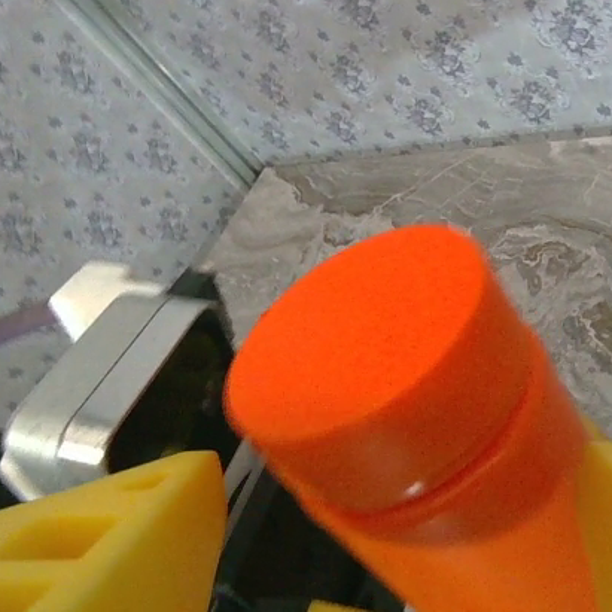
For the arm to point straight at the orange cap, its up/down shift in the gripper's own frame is 24mm up.
